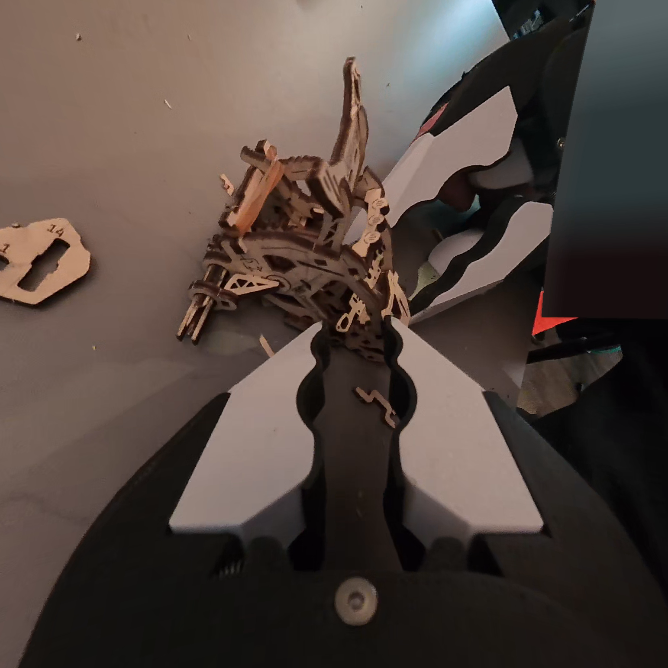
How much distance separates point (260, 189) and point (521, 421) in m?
0.11

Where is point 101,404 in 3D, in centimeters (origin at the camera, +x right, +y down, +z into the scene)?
(-6.9, 2.2, 11.0)

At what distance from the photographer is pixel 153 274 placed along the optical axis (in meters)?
0.13

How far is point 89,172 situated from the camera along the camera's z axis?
0.13 m

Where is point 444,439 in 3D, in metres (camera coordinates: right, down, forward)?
(0.026, 0.024, 0.076)

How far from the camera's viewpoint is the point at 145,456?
11.2 centimetres

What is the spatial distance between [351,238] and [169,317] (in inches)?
3.28

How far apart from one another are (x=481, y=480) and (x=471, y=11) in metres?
0.59

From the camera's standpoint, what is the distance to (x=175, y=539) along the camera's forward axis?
6.1 cm

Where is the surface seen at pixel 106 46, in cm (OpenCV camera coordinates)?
(-8.4, -10.6, 14.5)

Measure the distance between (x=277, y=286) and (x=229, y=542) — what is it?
9.1cm

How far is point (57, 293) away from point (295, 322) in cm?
7.8

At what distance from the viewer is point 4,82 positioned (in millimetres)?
121

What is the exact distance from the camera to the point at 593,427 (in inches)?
6.63

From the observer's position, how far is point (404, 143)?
26.6 centimetres

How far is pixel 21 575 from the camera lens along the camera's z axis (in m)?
0.09

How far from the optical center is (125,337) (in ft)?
0.39
